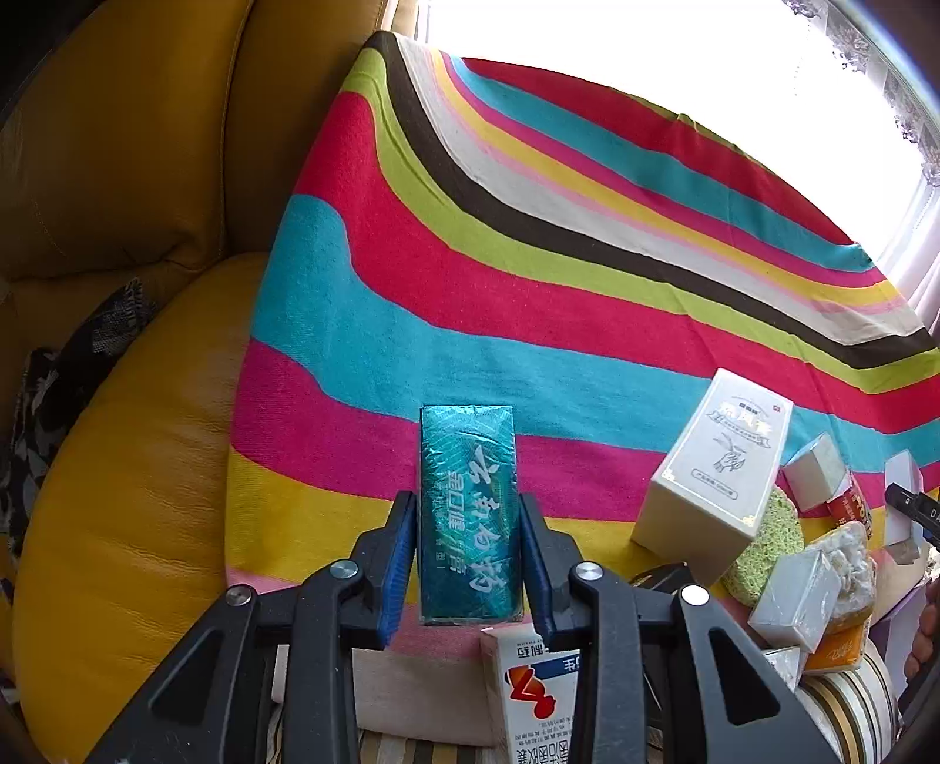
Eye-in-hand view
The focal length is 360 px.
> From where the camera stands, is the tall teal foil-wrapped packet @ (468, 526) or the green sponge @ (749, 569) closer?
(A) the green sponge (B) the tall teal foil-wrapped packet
(B)
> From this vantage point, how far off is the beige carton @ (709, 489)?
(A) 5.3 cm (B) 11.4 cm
(B)
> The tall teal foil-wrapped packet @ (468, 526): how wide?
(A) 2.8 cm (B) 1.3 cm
(A)
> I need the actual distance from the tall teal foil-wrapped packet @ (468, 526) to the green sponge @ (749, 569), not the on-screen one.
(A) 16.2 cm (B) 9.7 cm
(A)
